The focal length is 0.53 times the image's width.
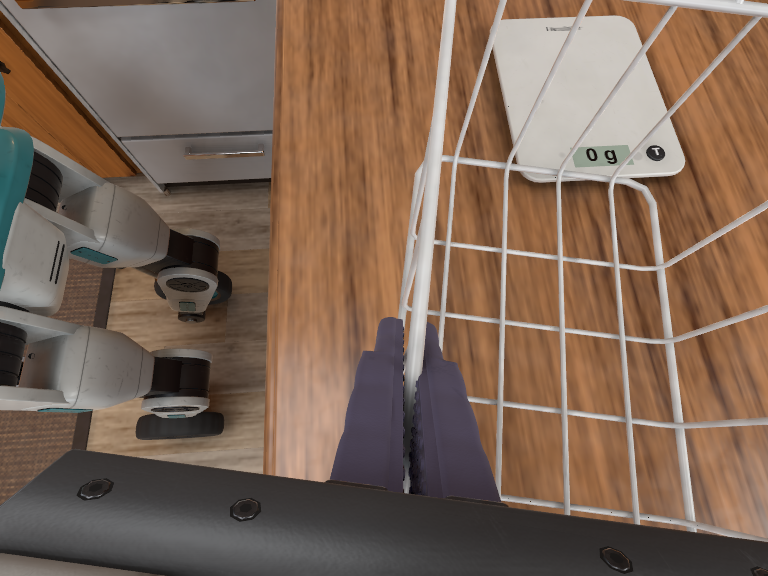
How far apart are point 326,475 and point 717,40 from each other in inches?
25.70

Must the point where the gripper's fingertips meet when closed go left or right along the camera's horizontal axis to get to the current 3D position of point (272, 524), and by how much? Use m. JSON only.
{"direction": "left", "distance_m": 0.028}

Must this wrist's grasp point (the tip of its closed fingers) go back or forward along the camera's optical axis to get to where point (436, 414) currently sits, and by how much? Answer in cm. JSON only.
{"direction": "back", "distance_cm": 8.7}

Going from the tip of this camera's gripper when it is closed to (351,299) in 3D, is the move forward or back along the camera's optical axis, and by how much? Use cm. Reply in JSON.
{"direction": "forward", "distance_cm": 17.5}

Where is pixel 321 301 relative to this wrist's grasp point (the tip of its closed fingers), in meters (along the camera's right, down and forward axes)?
(-0.067, -0.015, 0.174)

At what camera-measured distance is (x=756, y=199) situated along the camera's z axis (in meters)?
0.424

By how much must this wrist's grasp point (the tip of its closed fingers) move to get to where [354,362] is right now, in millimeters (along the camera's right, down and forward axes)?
(-36, 38, 155)

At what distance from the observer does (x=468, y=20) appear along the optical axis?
506 millimetres

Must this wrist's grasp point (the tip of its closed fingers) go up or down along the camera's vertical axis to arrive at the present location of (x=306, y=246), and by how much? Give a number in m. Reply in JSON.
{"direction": "up", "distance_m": 0.067}

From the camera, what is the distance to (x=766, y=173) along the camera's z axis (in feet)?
1.428

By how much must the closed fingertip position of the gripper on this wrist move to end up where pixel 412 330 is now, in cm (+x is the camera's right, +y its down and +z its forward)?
(0.0, -1.2, -5.6)

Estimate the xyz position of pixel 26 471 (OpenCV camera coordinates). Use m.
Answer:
(-0.985, 0.506, 1.148)

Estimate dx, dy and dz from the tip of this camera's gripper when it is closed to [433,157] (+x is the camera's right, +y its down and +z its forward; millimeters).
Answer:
(10, -82, -30)

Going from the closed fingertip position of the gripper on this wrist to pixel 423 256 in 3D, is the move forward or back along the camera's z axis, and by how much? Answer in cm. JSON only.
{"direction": "back", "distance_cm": 4.6}

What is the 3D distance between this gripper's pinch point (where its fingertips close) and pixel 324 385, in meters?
0.170

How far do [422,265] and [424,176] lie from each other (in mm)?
115

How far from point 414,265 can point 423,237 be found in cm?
7.3

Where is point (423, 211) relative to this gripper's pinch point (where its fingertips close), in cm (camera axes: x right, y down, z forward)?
(0.6, -5.8, -3.7)

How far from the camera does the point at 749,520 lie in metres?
0.324

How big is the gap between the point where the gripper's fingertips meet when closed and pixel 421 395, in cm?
7.5
